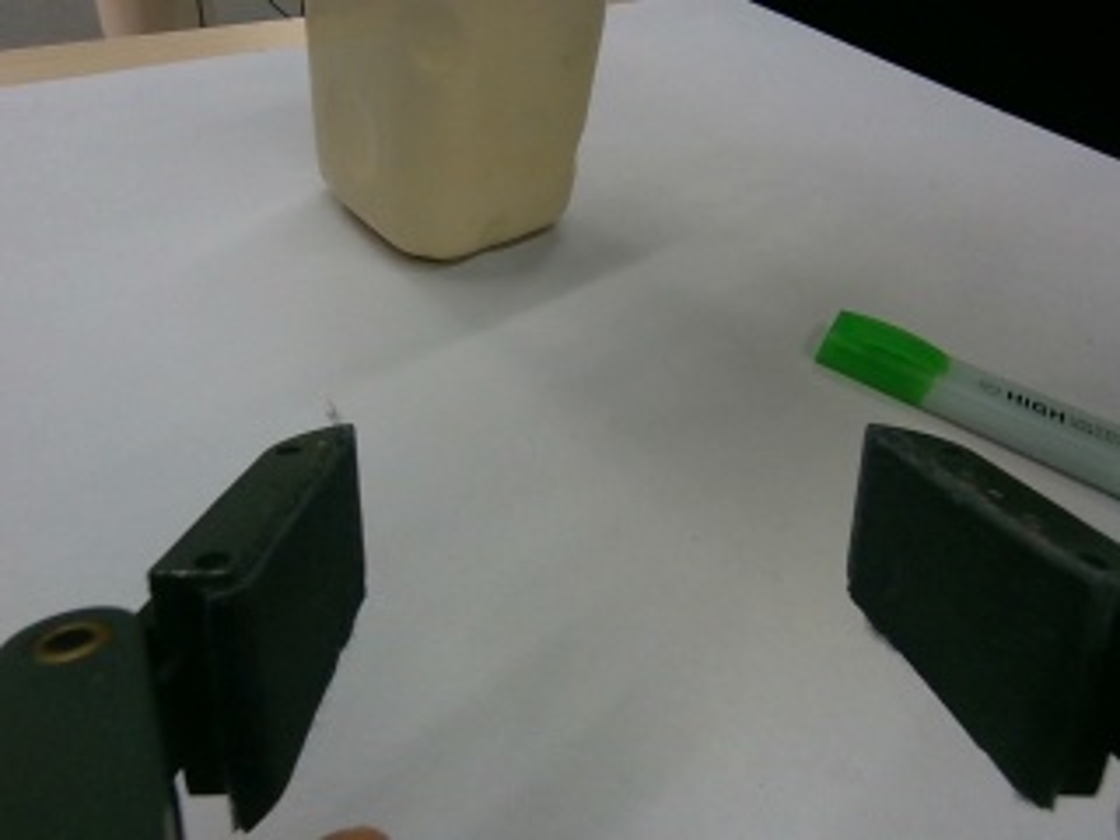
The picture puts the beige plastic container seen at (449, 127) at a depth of 244 mm.
